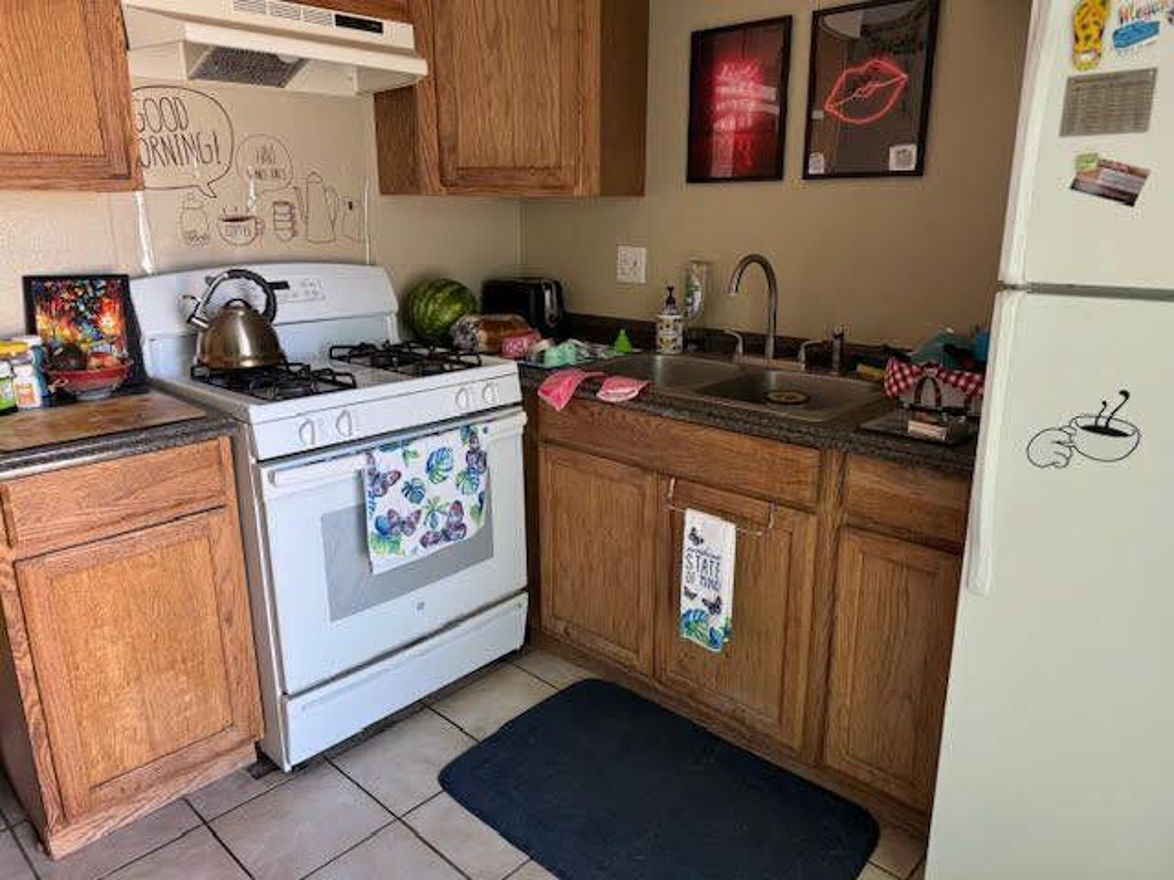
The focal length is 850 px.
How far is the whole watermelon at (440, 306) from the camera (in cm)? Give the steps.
Opposite edges: (402, 310), (477, 310)
Actual span ~ 24.2 cm
Span in pixels = 477 - 402 = 75 px
Distance from the camera = focal length * actual span / span in pixels = 850 * 24.2 / 75 = 274.3 cm
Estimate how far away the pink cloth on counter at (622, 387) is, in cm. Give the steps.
Opposite edges: (601, 381), (644, 389)
Actual span ~ 10.9 cm
Span in pixels = sqrt((644 - 601)**2 + (389 - 381)**2) = 44 px
Distance from the camera = focal length * actual span / span in pixels = 850 * 10.9 / 44 = 210.6 cm
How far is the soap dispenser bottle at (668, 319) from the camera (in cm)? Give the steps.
Opposite edges: (670, 284), (670, 354)
Actual span ~ 21.0 cm
Span in pixels = 354 - 284 = 70 px
Distance from the camera = focal length * actual span / span in pixels = 850 * 21.0 / 70 = 255.0 cm
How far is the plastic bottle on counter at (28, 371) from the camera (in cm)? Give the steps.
Opposite edges: (25, 334), (34, 408)
Actual span ~ 17.3 cm
Span in pixels = sqrt((34 - 25)**2 + (408 - 334)**2) = 75 px
Distance from the camera = focal length * actual span / span in pixels = 850 * 17.3 / 75 = 196.1 cm
